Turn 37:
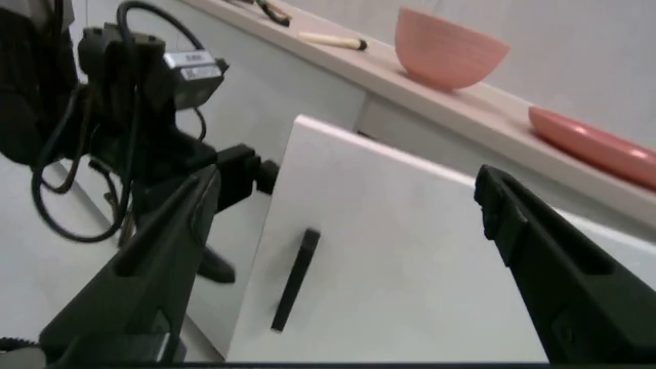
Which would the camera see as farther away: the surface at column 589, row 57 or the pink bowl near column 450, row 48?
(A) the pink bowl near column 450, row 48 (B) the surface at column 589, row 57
B
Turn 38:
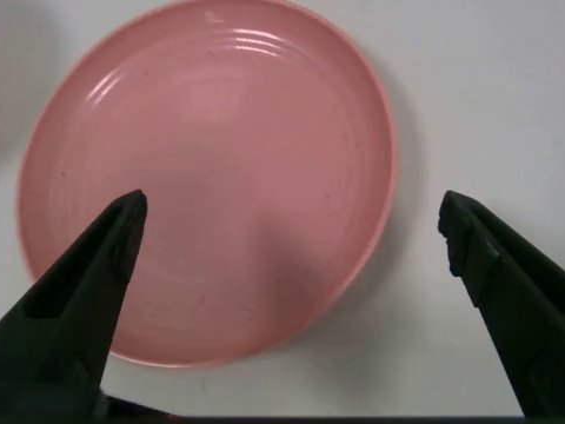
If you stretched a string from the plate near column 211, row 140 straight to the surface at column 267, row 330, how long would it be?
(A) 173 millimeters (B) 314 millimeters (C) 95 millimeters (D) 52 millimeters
C
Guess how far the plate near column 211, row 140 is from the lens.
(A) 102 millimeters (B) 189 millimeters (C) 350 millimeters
B
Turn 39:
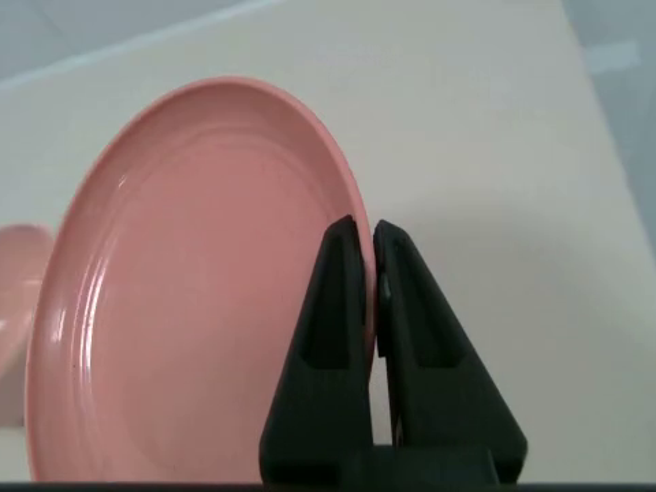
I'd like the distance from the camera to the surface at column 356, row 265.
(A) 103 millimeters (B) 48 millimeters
A
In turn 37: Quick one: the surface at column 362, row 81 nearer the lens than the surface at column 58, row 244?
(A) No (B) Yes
B
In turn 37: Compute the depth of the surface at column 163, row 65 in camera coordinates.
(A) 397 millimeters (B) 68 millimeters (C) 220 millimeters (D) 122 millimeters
C
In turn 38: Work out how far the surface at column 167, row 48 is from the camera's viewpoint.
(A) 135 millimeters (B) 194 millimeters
B
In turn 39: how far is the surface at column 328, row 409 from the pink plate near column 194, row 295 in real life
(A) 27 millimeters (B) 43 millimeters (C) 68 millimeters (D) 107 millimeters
D
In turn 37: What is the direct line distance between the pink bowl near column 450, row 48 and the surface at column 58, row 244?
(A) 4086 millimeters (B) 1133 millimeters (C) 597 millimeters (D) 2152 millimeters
B
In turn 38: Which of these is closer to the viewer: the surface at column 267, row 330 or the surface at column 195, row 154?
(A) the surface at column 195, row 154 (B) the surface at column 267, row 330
B
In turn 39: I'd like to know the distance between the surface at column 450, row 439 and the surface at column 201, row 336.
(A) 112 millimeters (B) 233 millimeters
A
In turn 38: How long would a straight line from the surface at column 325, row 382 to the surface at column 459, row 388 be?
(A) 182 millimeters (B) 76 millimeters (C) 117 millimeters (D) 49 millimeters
D
